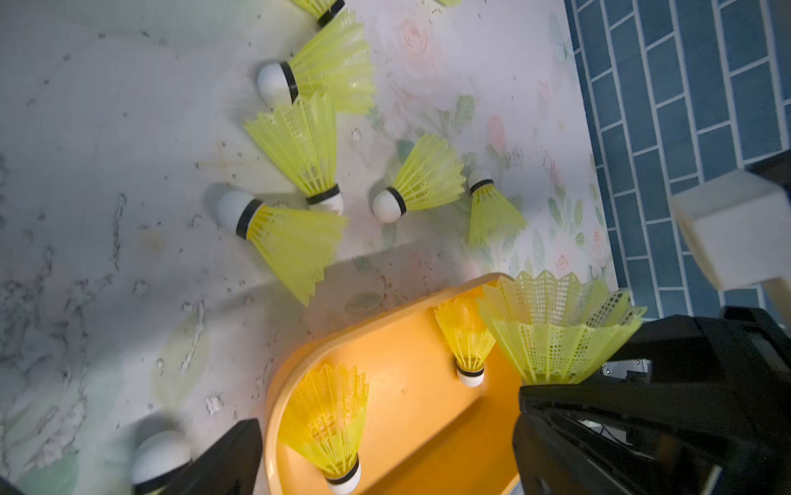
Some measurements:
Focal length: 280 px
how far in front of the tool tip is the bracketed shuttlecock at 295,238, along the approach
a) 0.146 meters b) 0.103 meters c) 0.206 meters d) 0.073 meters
b

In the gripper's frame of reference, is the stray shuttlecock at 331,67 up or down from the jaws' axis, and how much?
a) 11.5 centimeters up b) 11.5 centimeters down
a

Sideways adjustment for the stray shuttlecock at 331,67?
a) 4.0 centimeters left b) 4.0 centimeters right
a

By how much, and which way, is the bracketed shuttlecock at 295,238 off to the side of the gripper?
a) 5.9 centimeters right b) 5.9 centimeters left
b

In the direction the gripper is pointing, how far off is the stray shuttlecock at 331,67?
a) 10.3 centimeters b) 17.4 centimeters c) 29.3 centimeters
b

